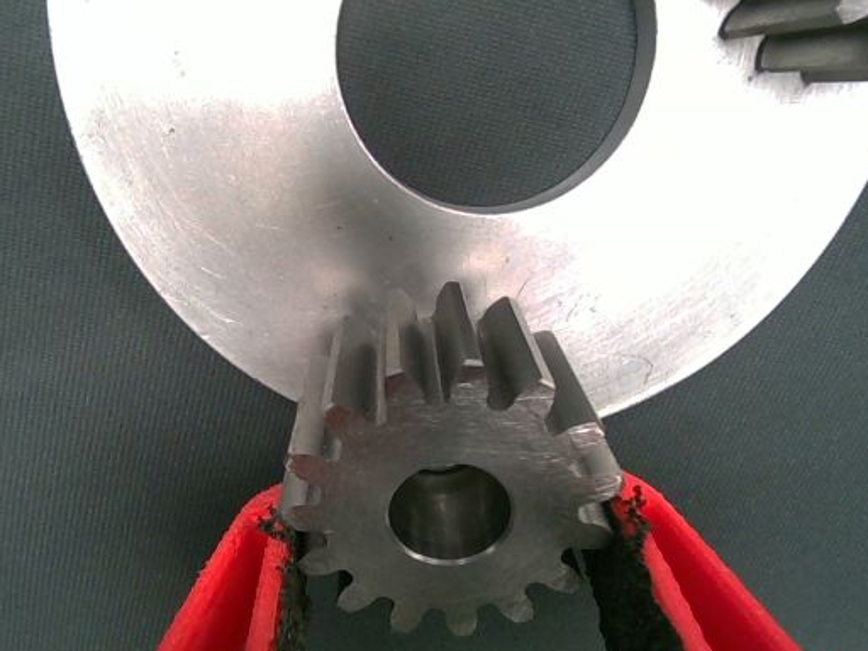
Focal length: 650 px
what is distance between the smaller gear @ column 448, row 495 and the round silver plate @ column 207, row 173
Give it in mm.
They're about 62 mm apart.
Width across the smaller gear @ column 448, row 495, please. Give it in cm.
It measures about 3.7 cm.
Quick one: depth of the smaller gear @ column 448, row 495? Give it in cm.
I'd say 8.7 cm.
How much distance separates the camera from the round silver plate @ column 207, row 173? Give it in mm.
That's 104 mm.
